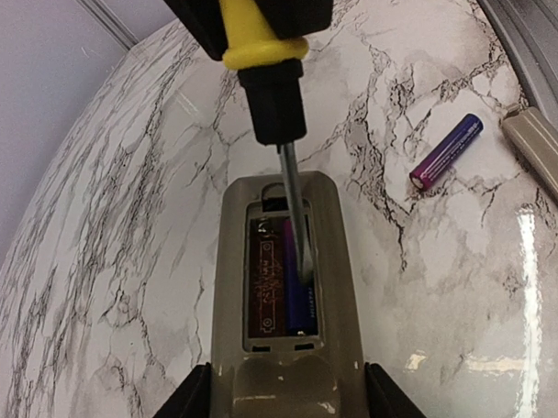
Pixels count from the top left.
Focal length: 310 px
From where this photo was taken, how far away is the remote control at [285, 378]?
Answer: approx. 77 millimeters
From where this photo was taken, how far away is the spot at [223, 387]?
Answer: approx. 79 millimeters
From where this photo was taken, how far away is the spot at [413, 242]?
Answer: approx. 112 millimeters
